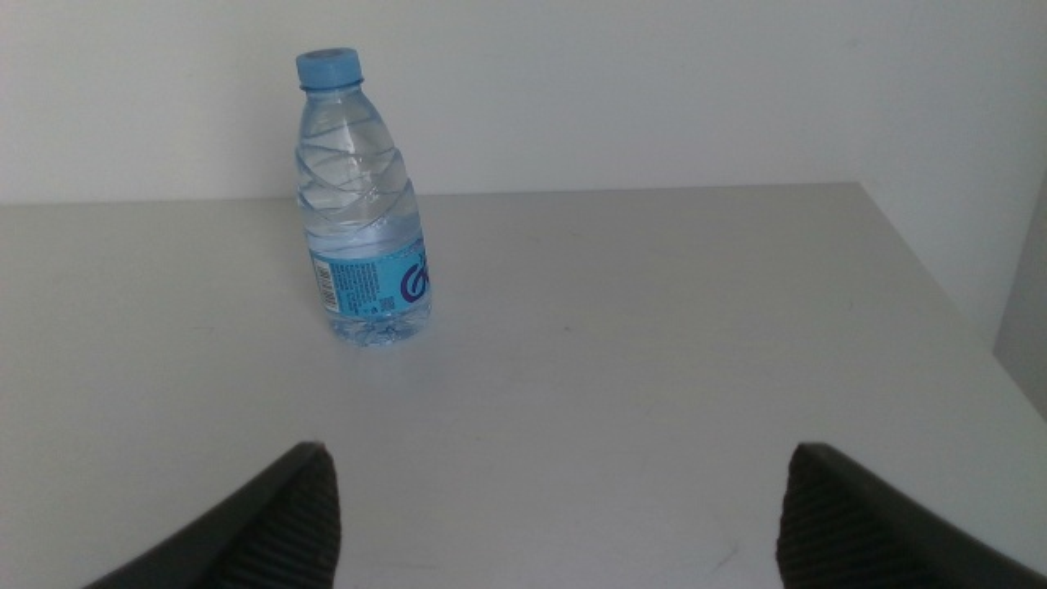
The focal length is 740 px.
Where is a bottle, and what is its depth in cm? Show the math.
Location: (357, 205)
Opposite edges: (321, 51), (390, 342)
Apparent size = sqrt((390 - 321)^2 + (342 - 51)^2) = 299 px
Physical size: about 16.6 cm
Depth = focal length * physical size / apparent size = 740 * 16.6 / 299 = 41.1 cm
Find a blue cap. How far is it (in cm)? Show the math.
Location: (329, 66)
Opposite edges: (298, 74), (359, 63)
Apparent size = sqrt((359 - 298)^2 + (74 - 63)^2) = 62 px
Physical size: about 3.1 cm
Depth = focal length * physical size / apparent size = 740 * 3.1 / 62 = 37.0 cm
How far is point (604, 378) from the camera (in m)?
0.400
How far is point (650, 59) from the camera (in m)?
0.576
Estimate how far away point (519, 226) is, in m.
0.595
